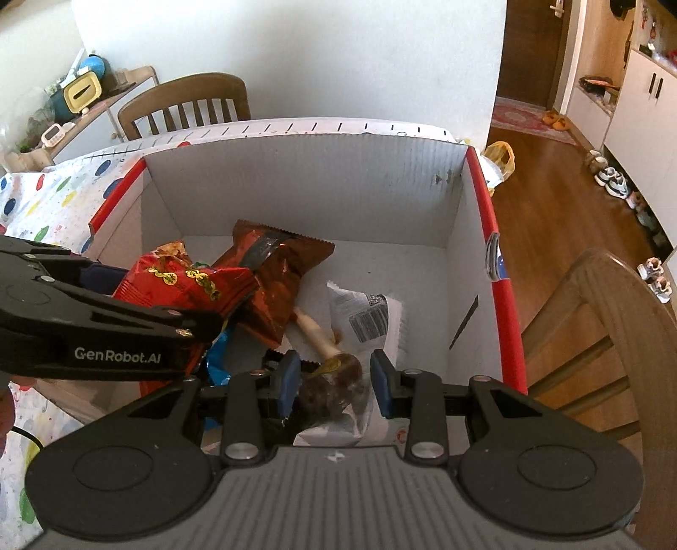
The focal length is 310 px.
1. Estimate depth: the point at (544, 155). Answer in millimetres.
Roughly 1606 millimetres.
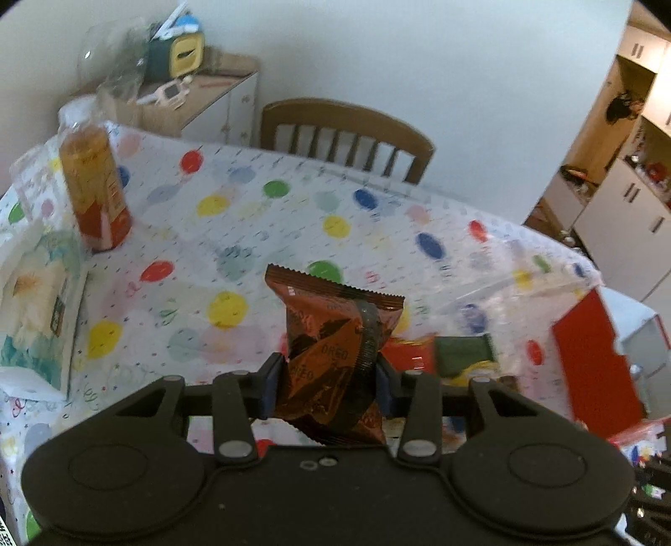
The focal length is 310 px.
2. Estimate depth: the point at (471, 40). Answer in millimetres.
Roughly 713 millimetres.
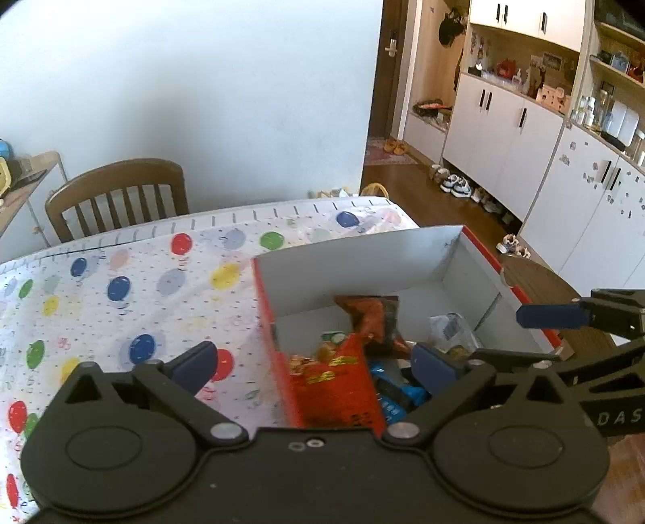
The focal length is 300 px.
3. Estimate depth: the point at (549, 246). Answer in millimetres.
Roughly 1435 millimetres.
